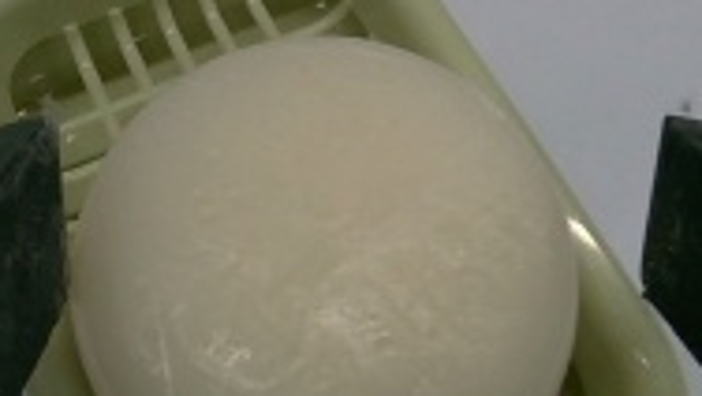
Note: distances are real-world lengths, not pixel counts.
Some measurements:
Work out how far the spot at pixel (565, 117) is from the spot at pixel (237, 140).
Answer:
8.8 centimetres
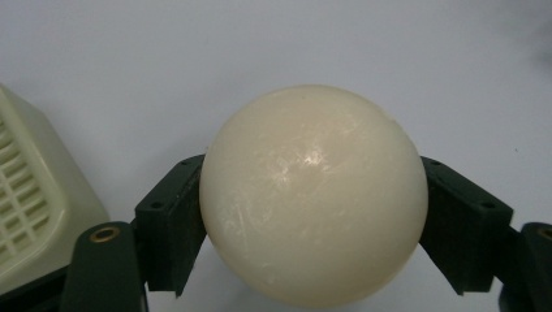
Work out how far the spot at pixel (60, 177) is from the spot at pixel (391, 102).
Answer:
19.3 centimetres
